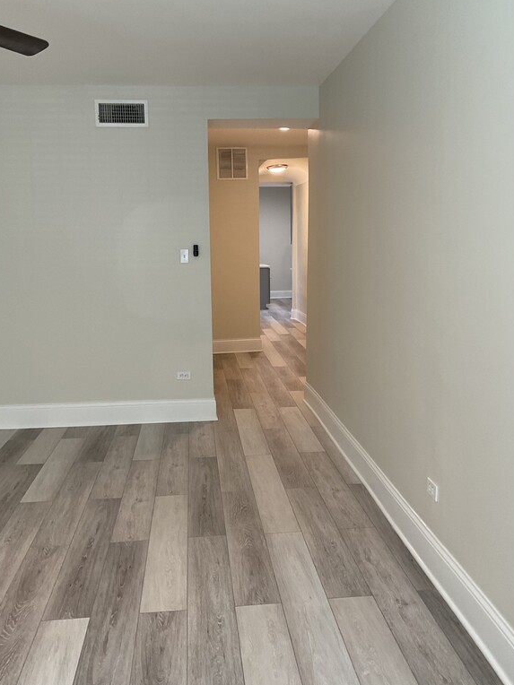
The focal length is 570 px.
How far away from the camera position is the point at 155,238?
423cm

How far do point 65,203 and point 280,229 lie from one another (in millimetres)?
9258

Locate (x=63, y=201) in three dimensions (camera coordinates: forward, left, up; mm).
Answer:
(4123, 1396, 1018)

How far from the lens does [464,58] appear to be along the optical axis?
6.42 ft

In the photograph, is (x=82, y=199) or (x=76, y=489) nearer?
(x=76, y=489)

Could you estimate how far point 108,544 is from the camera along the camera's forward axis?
2636mm

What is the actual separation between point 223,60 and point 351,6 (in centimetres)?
102

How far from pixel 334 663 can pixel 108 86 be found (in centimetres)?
376

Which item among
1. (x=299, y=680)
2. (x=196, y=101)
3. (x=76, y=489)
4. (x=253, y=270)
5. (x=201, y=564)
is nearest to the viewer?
(x=299, y=680)

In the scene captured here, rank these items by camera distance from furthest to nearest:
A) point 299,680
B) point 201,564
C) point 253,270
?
1. point 253,270
2. point 201,564
3. point 299,680

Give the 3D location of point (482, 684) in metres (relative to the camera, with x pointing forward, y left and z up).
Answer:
(1.78, -0.69, -1.05)

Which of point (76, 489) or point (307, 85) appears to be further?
point (307, 85)

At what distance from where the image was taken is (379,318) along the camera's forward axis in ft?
9.74

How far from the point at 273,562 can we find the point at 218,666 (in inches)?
25.1

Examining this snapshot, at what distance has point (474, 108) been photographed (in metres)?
1.89

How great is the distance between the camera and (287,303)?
12.3 metres

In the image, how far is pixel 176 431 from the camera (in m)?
4.21

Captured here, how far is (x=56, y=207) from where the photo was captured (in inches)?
162

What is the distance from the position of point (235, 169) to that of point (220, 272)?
1194 mm

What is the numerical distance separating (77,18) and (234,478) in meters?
2.54

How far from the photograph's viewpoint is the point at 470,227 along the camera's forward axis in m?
1.95

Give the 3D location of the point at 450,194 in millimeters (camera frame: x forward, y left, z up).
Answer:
(2095, -710, 544)

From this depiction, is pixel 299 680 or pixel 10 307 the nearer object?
pixel 299 680
